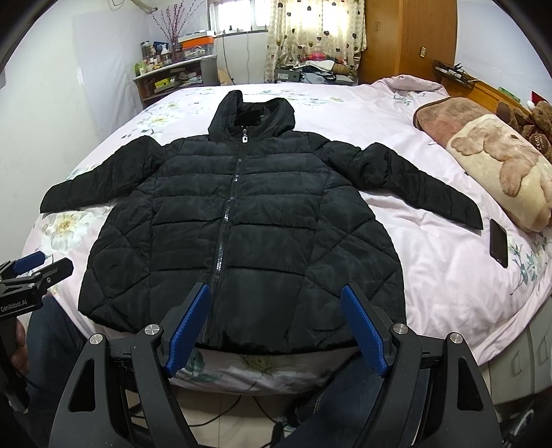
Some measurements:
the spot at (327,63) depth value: 1307 millimetres.
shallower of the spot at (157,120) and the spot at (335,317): The spot at (335,317).
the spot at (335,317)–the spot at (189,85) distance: 1987 millimetres.
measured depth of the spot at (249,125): 532 millimetres.
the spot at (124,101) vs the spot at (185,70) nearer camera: The spot at (124,101).
